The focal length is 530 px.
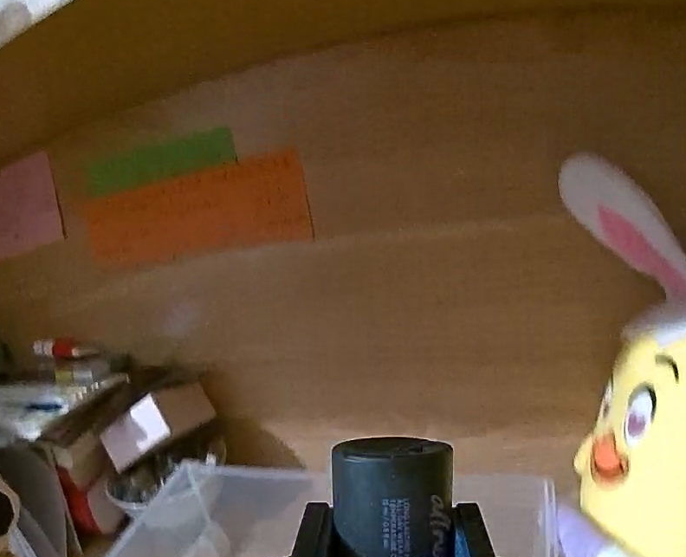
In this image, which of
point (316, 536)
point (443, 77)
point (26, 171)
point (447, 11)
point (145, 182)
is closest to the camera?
point (316, 536)

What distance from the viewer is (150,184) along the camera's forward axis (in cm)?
40.5

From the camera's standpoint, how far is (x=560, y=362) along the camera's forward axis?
350 millimetres

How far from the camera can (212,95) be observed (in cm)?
36.9

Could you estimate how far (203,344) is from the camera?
1.422 feet

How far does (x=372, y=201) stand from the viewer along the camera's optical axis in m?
0.360

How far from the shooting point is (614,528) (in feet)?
0.720

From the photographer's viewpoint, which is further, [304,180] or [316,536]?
[304,180]

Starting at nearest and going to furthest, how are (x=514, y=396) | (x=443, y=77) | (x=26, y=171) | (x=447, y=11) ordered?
(x=447, y=11) → (x=443, y=77) → (x=514, y=396) → (x=26, y=171)

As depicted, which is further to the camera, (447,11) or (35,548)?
(35,548)

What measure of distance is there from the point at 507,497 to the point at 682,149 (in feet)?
0.819

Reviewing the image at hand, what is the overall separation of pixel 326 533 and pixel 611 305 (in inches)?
11.58

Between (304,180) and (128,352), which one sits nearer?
(304,180)

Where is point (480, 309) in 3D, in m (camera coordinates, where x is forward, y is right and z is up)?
(0.358, 0.094, -0.020)

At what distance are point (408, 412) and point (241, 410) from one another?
14.5 cm

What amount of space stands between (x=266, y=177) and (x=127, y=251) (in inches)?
5.71

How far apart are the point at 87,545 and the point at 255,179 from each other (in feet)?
1.125

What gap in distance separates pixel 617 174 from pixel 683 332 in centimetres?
10.2

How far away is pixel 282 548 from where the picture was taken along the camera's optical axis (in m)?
0.359

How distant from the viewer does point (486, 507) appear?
0.304 m

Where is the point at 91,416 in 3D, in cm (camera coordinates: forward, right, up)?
(38.9, -20.6, -10.2)

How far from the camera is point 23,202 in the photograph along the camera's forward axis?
45.0 centimetres

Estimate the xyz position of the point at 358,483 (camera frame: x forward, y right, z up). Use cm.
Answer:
(10.1, 0.3, -4.0)
